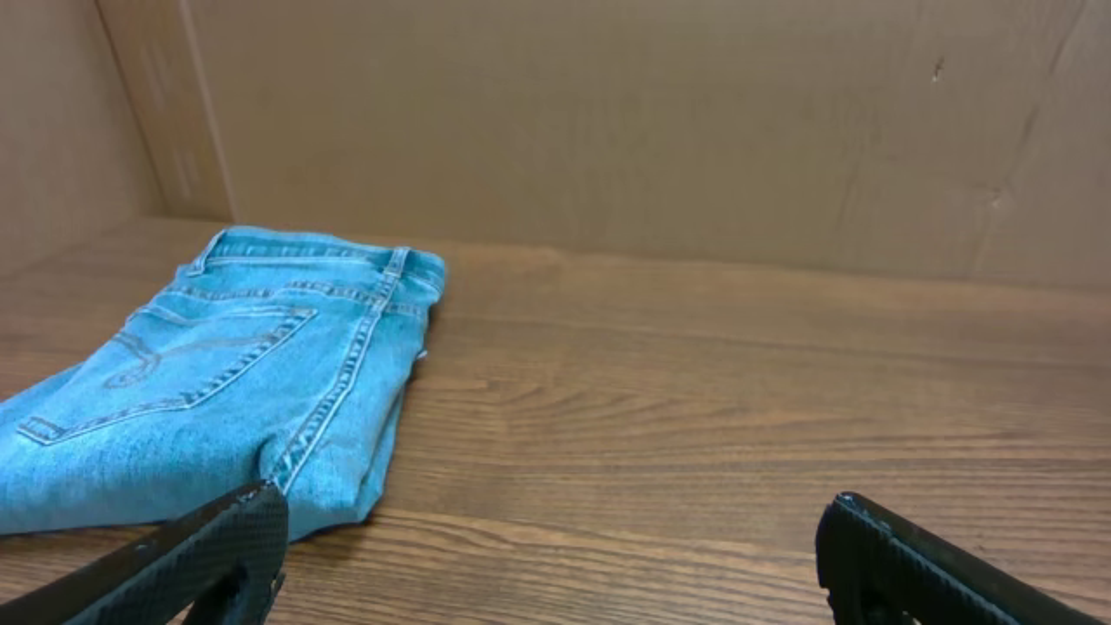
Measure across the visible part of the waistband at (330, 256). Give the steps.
Actual size ~ 19.3 cm
Endpoints: (207, 247), (445, 266)
Apparent size = sqrt((445 - 207)**2 + (266 - 247)**2) = 239 px
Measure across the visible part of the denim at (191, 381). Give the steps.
Actual size ~ 20.4 cm
Endpoints: (51, 378), (404, 386)
Apparent size = sqrt((404 - 51)**2 + (386 - 378)**2) = 353 px
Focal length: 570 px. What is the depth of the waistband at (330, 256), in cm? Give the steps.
Depth = focal length * actual size / apparent size = 570 * 19.3 / 239 = 46.0 cm
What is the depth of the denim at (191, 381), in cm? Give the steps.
Depth = focal length * actual size / apparent size = 570 * 20.4 / 353 = 32.9 cm
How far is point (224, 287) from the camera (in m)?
0.424
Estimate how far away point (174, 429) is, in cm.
26.4
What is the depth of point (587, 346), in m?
0.454
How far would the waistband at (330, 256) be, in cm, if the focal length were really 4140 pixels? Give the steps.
Depth = focal length * actual size / apparent size = 4140 * 19.3 / 239 = 334.3 cm
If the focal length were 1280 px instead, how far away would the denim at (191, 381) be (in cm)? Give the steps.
Depth = focal length * actual size / apparent size = 1280 * 20.4 / 353 = 74.0 cm
